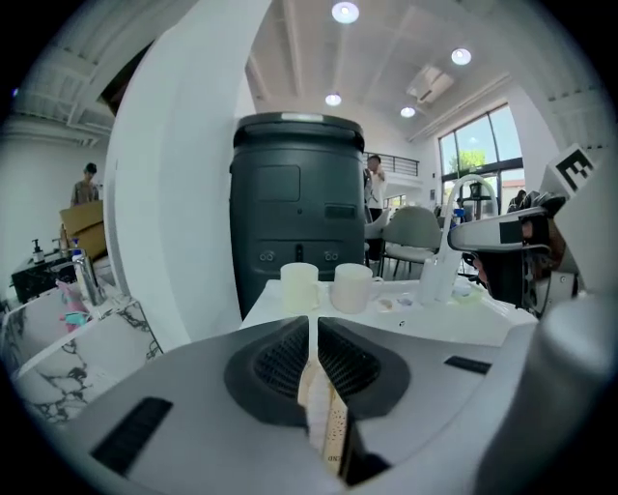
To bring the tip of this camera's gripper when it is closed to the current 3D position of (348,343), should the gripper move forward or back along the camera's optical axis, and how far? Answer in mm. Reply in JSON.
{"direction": "back", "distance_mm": 41}

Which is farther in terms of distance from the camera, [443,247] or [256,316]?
[443,247]

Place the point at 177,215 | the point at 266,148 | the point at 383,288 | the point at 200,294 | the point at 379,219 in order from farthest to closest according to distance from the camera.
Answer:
the point at 379,219 > the point at 266,148 > the point at 383,288 > the point at 200,294 > the point at 177,215

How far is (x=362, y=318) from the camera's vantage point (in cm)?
29.9

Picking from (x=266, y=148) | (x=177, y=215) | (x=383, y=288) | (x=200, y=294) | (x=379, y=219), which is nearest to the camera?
(x=177, y=215)

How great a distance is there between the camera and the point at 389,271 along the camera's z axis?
1.757 metres

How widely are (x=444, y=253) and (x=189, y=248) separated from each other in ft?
1.979

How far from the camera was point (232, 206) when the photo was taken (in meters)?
0.483

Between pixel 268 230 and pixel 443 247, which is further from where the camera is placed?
pixel 268 230

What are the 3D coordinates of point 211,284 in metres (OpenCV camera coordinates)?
(-0.259, 0.103, 0.330)

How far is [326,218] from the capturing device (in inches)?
19.62

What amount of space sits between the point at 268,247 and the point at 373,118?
6.753m

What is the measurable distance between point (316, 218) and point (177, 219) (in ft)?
1.277

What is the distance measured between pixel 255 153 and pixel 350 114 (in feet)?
20.536

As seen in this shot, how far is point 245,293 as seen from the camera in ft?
1.715

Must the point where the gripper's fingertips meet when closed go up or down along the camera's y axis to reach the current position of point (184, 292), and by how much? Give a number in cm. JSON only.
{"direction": "down", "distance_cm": 4.3}

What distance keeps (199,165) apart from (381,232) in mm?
1219

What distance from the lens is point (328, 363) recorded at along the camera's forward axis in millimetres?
87

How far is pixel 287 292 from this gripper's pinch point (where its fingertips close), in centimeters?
20.2

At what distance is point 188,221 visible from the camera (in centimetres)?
24.9

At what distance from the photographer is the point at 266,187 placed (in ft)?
1.500

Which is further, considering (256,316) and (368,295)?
(368,295)

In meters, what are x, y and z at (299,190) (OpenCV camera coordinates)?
(-0.038, -0.182, 0.468)

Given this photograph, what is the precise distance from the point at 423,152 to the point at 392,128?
1.717 metres

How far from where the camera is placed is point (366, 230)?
116.2cm

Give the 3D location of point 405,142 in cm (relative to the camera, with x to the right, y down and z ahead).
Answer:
(388.5, -426.2, 467.1)

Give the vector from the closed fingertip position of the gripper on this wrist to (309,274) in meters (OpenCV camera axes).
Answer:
(-0.012, 0.007, 0.194)
